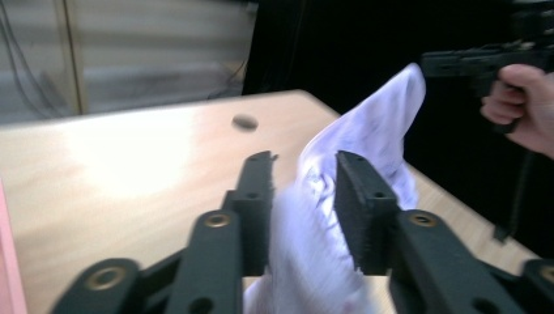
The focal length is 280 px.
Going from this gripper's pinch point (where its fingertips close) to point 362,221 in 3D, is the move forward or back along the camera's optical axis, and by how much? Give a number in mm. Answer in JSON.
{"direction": "back", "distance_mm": 35}

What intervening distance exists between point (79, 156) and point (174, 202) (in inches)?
5.54

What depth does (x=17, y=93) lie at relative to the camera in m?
1.182

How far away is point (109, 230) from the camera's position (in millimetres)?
294

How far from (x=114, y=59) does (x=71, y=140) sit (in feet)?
3.901

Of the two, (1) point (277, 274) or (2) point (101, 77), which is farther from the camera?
(2) point (101, 77)

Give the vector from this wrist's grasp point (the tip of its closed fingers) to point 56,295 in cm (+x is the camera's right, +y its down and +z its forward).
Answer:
(-19.7, 11.1, 12.6)

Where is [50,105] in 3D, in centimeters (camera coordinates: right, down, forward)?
(-104.0, -23.6, 129.4)

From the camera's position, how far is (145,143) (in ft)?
1.363

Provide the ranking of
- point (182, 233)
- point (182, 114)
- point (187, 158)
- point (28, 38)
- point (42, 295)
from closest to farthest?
1. point (42, 295)
2. point (182, 233)
3. point (187, 158)
4. point (182, 114)
5. point (28, 38)

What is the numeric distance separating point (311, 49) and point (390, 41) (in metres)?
0.369

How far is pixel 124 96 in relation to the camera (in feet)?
5.283

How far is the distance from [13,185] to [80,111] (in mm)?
1293

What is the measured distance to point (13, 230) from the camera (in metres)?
0.268

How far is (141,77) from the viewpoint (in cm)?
182.1

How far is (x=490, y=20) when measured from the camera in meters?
0.787

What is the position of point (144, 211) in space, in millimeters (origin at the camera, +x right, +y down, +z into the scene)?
(-151, 63, 324)

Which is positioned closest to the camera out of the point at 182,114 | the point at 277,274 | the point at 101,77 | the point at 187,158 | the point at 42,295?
the point at 277,274

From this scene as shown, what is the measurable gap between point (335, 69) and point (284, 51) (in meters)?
0.292

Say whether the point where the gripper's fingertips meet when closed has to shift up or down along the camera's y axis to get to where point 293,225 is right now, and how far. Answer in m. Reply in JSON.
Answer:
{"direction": "down", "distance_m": 0.020}

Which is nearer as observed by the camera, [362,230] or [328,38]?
[362,230]

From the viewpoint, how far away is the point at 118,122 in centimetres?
43.4

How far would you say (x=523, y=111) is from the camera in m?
0.344

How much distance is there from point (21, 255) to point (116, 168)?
5.32 inches

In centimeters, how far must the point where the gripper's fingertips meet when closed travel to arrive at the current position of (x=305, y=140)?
43.9

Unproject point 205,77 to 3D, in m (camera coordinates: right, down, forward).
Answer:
(-0.514, -0.578, 2.079)

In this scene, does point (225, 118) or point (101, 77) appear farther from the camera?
point (101, 77)
